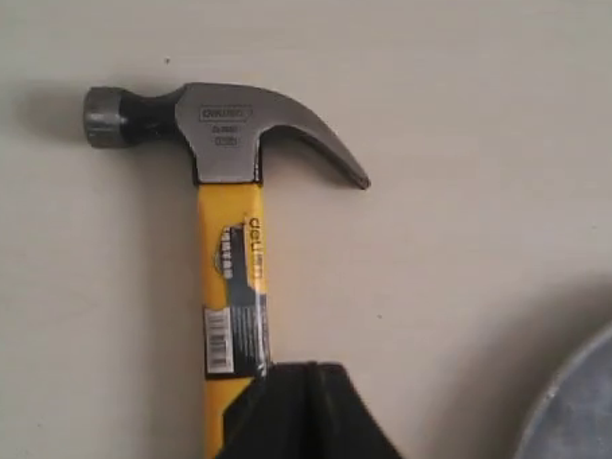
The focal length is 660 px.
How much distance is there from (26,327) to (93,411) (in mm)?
42

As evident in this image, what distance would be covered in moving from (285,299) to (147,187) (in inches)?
2.84

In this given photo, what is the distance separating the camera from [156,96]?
10.78 inches

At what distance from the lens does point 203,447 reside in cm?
25.8

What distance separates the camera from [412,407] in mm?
265

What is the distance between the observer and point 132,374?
0.259 m

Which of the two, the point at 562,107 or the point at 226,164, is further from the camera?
the point at 562,107

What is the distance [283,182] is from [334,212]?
2.4 centimetres

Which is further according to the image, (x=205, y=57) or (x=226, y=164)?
(x=205, y=57)

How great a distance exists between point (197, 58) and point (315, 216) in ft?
0.270

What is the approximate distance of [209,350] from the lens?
0.792 ft

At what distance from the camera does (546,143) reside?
284mm

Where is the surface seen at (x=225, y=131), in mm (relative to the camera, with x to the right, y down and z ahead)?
(-30, -36, 246)

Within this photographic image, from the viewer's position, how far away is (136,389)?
25.8 cm

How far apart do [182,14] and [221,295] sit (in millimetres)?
122

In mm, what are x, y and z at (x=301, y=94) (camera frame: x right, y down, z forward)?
(-2, -57, 279)

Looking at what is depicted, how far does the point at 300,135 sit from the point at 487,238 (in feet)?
0.297

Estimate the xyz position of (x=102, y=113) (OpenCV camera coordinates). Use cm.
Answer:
(-7.5, -4.3, 24.5)

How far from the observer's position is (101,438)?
0.255 m

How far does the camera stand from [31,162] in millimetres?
266
